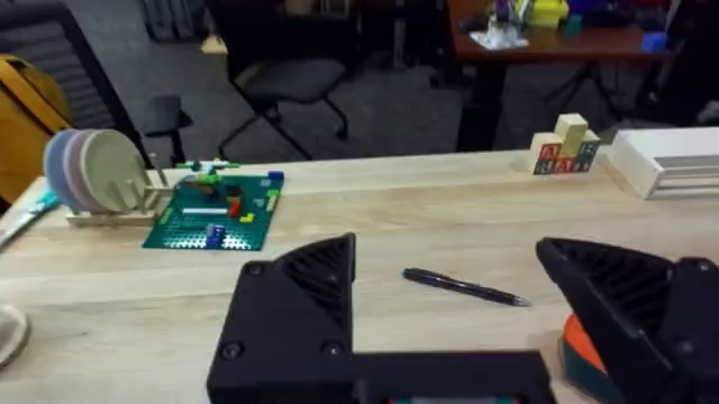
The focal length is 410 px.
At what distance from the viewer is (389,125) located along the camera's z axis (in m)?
2.55

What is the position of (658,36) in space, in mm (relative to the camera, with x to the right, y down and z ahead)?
(1057, -595, 1430)

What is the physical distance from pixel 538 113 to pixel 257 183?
241.6cm

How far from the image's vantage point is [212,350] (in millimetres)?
423

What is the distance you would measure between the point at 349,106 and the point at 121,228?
2.32 metres

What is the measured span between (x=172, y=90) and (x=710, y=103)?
3.22 m

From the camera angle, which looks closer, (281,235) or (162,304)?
(162,304)

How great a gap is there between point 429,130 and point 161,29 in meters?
2.71

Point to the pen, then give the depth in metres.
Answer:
(465, 287), 0.472 metres

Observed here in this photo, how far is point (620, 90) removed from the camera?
266.8cm

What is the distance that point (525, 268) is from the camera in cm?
50.1

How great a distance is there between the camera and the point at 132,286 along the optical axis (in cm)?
49.1

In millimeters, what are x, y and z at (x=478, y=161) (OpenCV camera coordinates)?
(204, -76, 687)

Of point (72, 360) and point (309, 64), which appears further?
point (309, 64)

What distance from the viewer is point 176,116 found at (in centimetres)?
115.5

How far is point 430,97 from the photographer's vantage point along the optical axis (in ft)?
9.37

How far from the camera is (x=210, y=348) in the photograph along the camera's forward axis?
425mm

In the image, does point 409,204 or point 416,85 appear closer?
point 409,204

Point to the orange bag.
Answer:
[582, 348]
